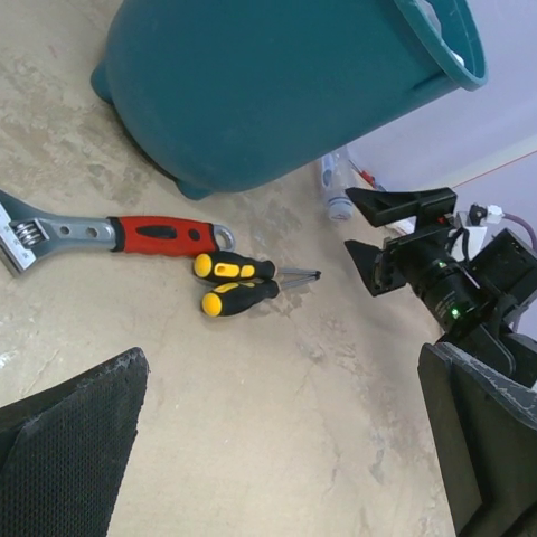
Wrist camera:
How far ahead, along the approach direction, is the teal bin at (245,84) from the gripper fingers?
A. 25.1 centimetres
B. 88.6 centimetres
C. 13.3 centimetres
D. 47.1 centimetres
A

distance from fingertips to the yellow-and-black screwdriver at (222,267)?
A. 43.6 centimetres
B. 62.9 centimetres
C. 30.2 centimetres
C

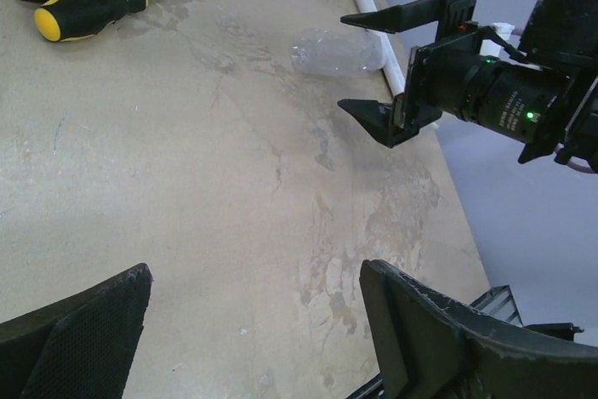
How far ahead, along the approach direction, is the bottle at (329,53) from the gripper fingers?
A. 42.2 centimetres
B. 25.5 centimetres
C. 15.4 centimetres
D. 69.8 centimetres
A

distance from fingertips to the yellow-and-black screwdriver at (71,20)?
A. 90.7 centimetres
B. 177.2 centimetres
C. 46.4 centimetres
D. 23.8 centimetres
D

